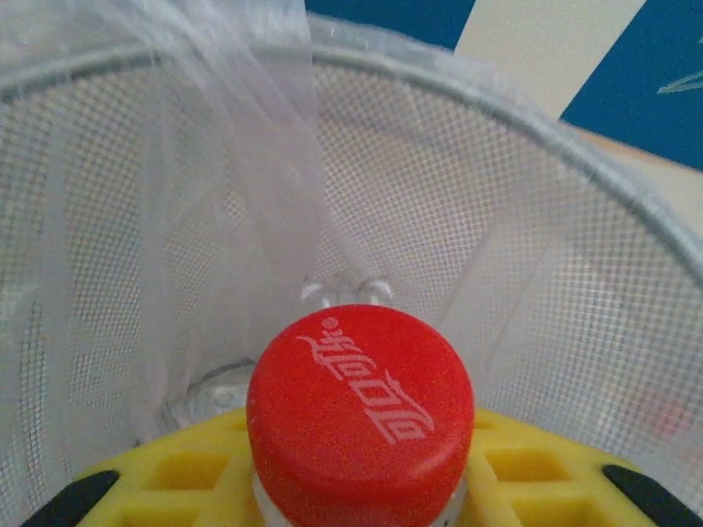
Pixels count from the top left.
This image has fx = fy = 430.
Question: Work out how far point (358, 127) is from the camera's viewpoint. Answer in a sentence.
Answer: Measured from the camera, point (358, 127) is 6.5 in away.

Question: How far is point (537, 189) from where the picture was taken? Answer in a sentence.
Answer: From where the picture was taken, point (537, 189) is about 6.2 in away.

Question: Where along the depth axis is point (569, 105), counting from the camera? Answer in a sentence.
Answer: The estimated depth of point (569, 105) from the camera is 16.2 in.

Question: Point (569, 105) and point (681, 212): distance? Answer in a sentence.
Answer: Point (569, 105) and point (681, 212) sit about 7.6 in from each other.

